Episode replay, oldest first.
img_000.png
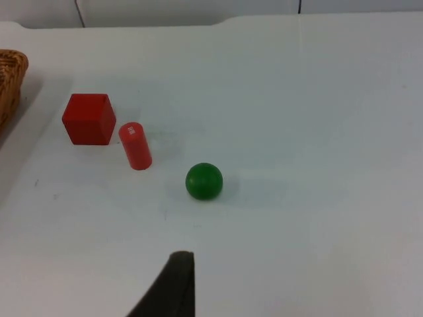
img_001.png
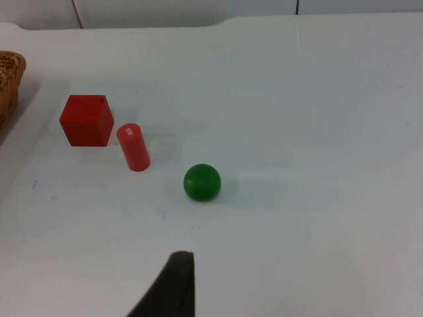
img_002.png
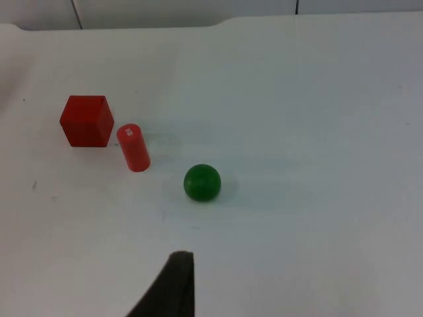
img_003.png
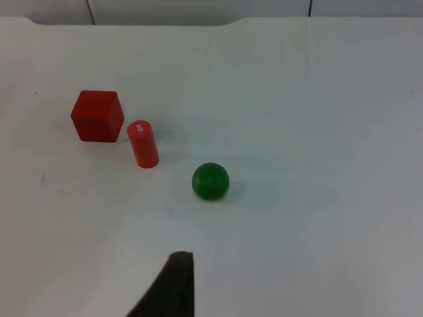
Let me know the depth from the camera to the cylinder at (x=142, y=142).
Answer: 47.8 cm
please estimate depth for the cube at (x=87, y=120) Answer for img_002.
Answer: 50.5 cm
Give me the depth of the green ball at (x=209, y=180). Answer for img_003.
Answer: 45.4 cm
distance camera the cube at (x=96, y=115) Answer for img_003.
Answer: 50.8 cm
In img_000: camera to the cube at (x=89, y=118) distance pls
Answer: 50.5 cm
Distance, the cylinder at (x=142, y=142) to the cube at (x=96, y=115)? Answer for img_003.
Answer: 7.8 cm
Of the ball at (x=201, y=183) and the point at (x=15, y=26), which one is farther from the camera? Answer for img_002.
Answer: The point at (x=15, y=26)
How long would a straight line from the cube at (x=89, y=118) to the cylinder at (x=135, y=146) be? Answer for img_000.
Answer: 7.7 cm
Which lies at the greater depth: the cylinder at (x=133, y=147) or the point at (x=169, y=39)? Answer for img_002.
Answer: The point at (x=169, y=39)
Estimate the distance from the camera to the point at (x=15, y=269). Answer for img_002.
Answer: 43.5 cm
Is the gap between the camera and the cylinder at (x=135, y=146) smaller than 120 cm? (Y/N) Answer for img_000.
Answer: Y
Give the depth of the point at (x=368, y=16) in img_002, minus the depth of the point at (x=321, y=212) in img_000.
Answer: 25.1 cm
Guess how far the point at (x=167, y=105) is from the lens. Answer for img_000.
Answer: 58.8 cm
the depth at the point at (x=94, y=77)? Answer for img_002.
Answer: 64.5 cm
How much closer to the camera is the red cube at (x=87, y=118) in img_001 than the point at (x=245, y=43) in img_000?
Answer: 17.1 cm
